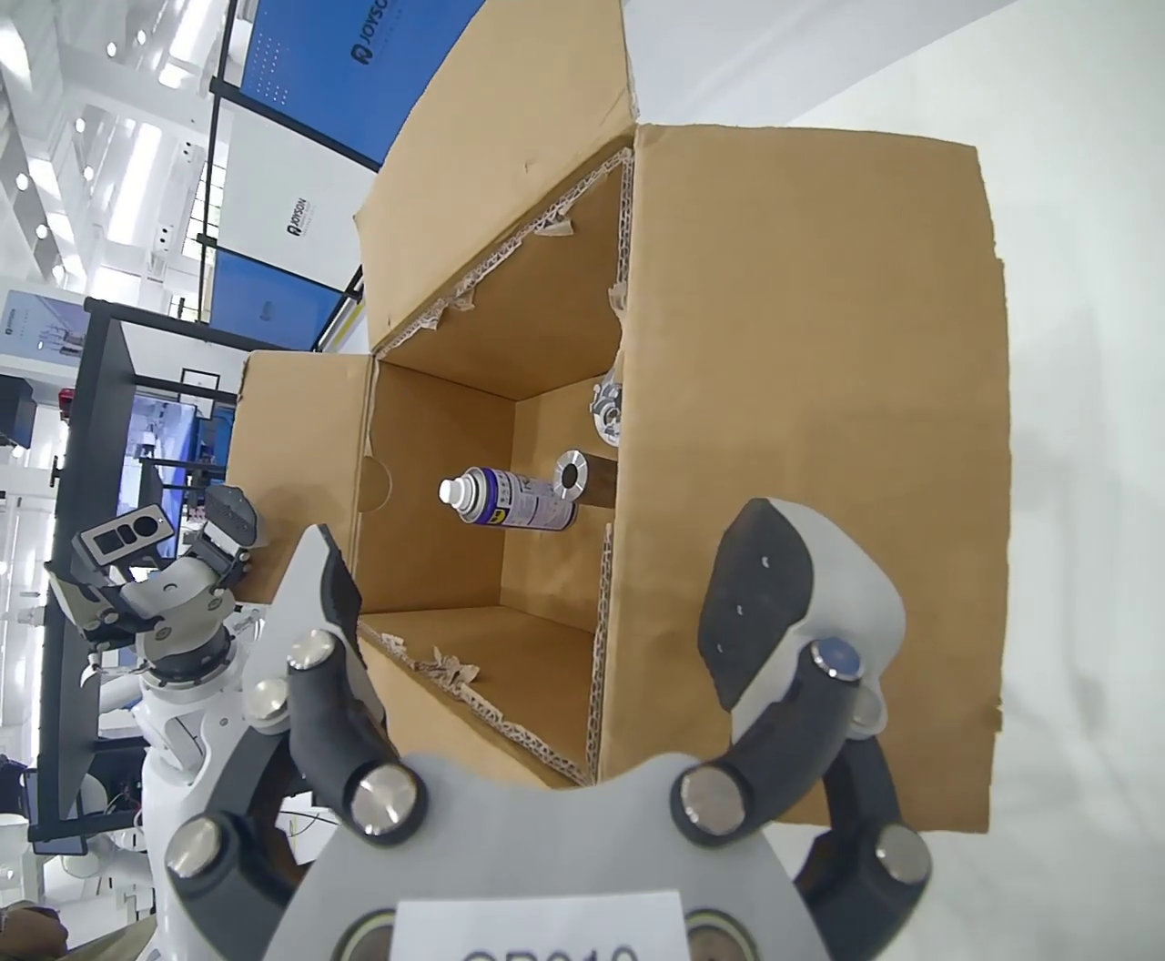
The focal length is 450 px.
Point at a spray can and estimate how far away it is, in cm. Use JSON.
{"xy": [495, 499], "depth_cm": 32.7}
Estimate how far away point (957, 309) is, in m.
0.123
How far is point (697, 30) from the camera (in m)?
1.212
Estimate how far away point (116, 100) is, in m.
2.984
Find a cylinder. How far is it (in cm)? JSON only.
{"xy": [584, 479], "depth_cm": 30.2}
